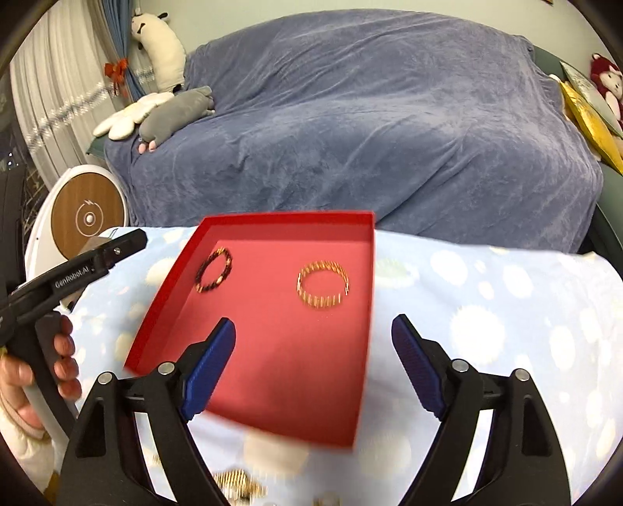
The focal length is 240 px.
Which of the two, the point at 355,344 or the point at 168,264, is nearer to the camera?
the point at 355,344

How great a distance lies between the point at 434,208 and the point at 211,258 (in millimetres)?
612

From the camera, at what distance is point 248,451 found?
0.157 meters

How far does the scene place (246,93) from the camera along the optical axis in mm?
960

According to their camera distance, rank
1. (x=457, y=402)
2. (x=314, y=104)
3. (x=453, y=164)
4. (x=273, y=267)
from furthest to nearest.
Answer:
(x=314, y=104) → (x=453, y=164) → (x=273, y=267) → (x=457, y=402)

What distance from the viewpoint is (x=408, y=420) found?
0.522 ft

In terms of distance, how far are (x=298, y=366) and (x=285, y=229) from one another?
17.3 cm

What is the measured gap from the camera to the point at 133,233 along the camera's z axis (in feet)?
0.522

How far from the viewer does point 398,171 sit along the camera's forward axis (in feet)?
2.030

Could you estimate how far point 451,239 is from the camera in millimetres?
655

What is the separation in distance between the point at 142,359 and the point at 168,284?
10.1 centimetres

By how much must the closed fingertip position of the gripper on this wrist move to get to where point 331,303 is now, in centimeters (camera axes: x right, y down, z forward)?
(2.0, 1.7, 12.3)

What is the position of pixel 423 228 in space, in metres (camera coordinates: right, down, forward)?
(0.341, -0.074, 0.676)

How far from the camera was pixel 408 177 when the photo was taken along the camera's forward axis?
61.8 centimetres

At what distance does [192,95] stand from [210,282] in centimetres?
114.3

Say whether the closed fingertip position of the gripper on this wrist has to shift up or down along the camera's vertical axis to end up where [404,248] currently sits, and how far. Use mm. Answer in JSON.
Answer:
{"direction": "up", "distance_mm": 42}

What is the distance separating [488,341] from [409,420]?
0.116 metres

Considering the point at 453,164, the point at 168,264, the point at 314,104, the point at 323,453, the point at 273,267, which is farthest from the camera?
the point at 314,104

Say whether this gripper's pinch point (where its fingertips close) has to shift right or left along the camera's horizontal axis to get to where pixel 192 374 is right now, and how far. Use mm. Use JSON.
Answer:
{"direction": "left", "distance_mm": 43}

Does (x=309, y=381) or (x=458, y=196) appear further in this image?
(x=458, y=196)

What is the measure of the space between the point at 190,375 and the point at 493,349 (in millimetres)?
261

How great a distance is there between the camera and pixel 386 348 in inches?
8.25

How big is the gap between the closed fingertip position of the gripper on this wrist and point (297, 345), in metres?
0.115

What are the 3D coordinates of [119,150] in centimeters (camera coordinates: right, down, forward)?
(-97.1, -52.0, 83.6)

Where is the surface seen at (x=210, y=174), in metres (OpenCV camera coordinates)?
(-0.370, -0.287, 0.792)

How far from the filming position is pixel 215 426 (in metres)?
0.176

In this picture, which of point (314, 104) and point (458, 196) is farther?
point (314, 104)
